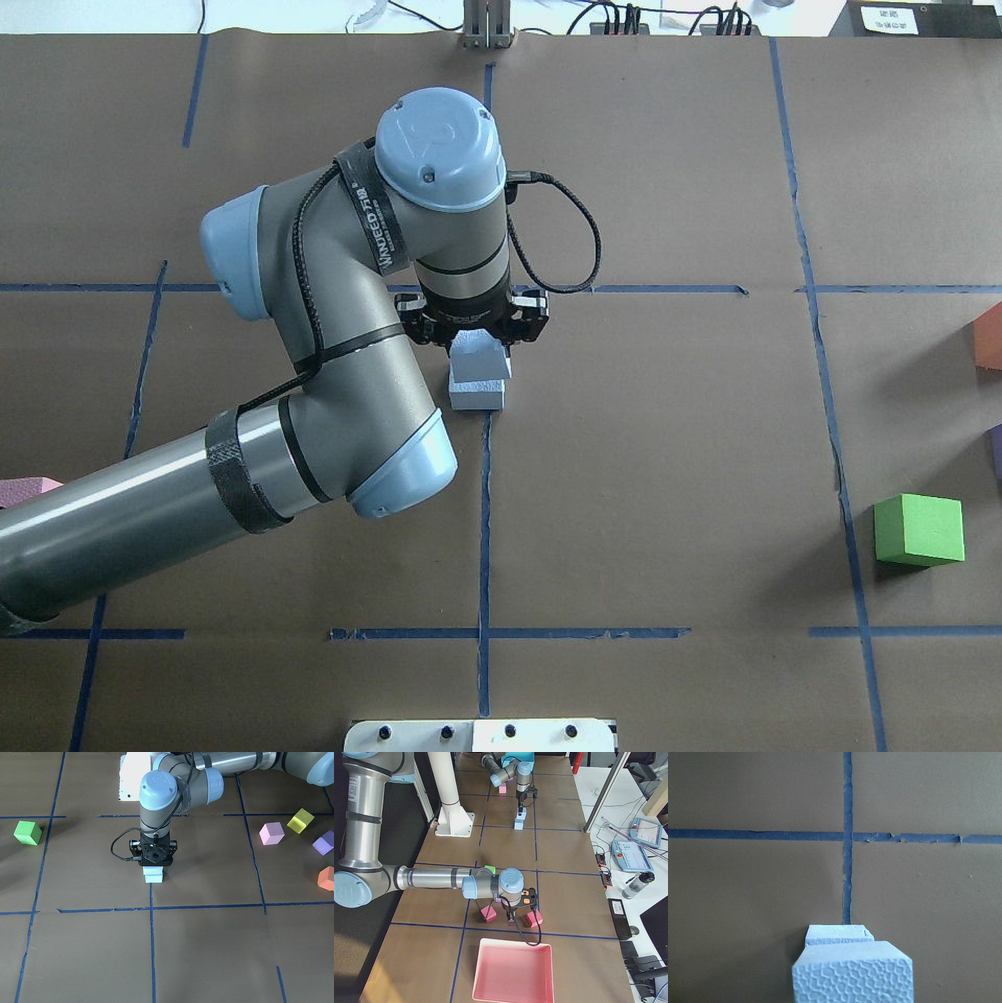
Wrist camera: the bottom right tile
| closest to lens, the surface at (678, 944) or the held block located at (853, 974) | held block located at (853, 974) |
| depth to the surface at (874, 907) (meters) | 0.269 |
| est. distance the surface at (949, 891) to the held block located at (853, 974) (meters) | 0.187 |
